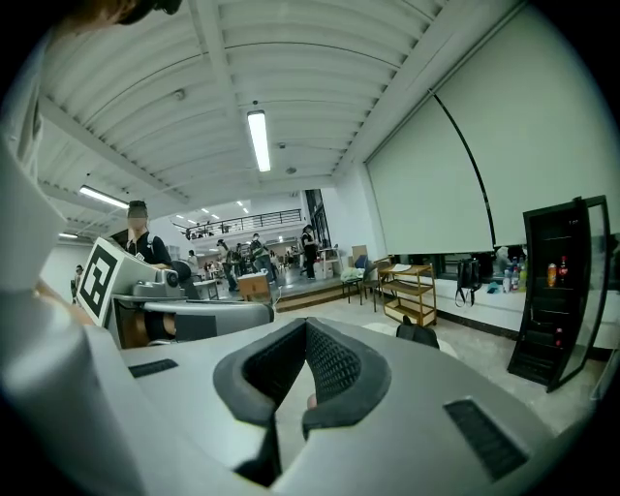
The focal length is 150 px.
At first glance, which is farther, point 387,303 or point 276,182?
point 276,182

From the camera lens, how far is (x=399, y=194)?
75.62 inches

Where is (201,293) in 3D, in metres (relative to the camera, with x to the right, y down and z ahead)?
(-2.228, 1.025, 2.655)

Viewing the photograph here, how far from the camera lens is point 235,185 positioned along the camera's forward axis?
3.10 metres

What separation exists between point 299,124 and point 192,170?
2066 mm

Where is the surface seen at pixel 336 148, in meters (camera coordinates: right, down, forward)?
(0.573, -1.840, 2.473)

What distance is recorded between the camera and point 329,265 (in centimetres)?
378.0

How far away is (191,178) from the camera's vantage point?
7.522ft

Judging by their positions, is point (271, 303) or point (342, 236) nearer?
point (271, 303)

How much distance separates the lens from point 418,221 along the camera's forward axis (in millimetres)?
1677

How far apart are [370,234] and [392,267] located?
1005 millimetres

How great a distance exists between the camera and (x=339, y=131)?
200.2cm

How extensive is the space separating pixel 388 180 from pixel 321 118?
1404 mm

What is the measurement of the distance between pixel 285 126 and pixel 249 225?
129.83 inches

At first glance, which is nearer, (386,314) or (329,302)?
(386,314)

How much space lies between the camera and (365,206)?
253.0 cm

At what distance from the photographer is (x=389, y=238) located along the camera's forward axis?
2.32 m

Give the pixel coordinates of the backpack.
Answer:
(416, 333)
